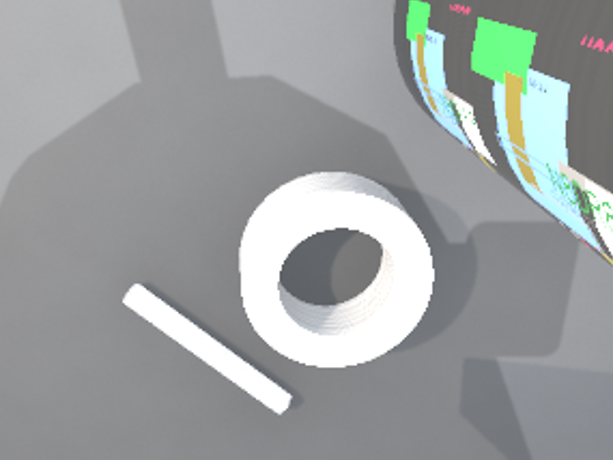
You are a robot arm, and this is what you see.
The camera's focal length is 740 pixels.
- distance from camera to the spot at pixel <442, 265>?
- 22 cm
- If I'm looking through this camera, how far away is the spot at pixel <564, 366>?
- 24 cm
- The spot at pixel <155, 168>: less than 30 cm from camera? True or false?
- true
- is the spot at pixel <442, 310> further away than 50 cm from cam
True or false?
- false
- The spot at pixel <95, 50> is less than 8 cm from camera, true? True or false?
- false
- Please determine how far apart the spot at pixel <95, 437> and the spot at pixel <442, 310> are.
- 12 cm
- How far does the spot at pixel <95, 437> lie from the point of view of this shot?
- 23 cm
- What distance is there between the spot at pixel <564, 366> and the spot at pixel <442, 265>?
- 5 cm
